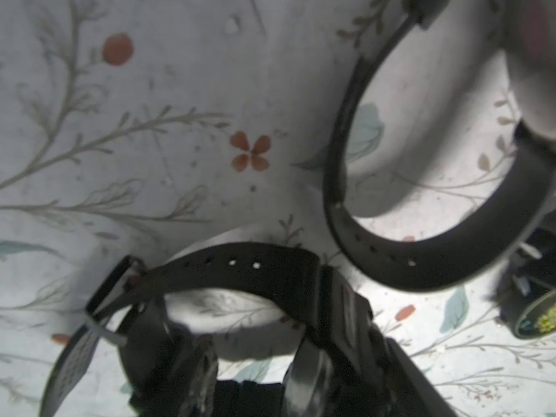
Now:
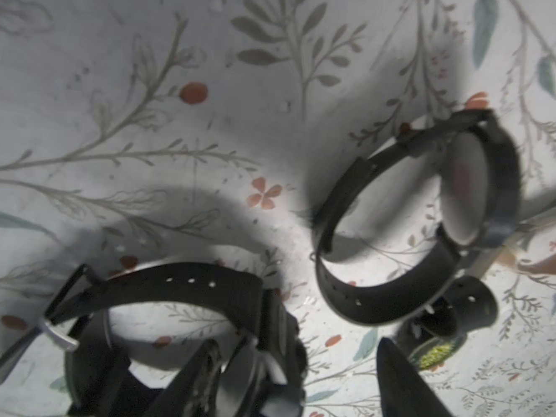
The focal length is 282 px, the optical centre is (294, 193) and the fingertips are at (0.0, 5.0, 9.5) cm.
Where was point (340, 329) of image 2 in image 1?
[410, 298]
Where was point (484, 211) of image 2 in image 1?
out of view
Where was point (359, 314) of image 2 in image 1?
[409, 277]
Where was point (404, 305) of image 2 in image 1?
[481, 253]
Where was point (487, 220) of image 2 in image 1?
out of view
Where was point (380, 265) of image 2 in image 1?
[444, 208]
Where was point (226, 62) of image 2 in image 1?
out of view
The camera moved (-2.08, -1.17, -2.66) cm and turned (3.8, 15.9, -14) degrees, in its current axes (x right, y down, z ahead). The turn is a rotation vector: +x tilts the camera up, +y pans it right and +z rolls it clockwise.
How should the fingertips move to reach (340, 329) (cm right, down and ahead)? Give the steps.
Same point in image 1: (410, 298)
Lens distortion: small
Corrected for the turn = (410, 298) rotated by (-3.8, -15.9, 14) degrees = (299, 328)
Shift in x = 299 − 340 = -41 px
Pixels from centre = 299 − 294 = 5 px
Depth = (focal length × move right − pixels from centre × move ahead) ÷ shift = (282 × (-2.08) − 5 × (-2.66)) ÷ (-41) = (-586.56 − (-13.3)) ÷ (-41) = -573.26 ÷ (-41) = 14.0 cm
Right of the camera ≈ 2.3 cm
Down from the camera ≈ 6.3 cm
Offset = (right, down, depth) − fingertips = (2.3, 6.3, 14.0) − (0.0, 5.0, 9.5) = (2.3, 1.3, 4.5) cm
If I closed now, would that point be between the fingertips? no
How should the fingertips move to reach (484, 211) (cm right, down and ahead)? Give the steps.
Same point in image 1: out of view, so can't triangulate
Depth by eye ≈ 8.2 cm
Right of the camera = (x − centre x) × depth ÷ focal length = (484 − 294) × 8.2 ÷ 282 = 5.5 cm
Down from the camera = (y − centre y) × depth ÷ focal length = (211 − 193) × 8.2 ÷ 282 = 0.5 cm
Offset = (right, down, depth) − fingertips = (5.5, 0.5, 8.2) − (0.0, 5.0, 9.5) = (5.5, -4.5, -1.3) cm
If I closed now, would that point be between the fingertips? no
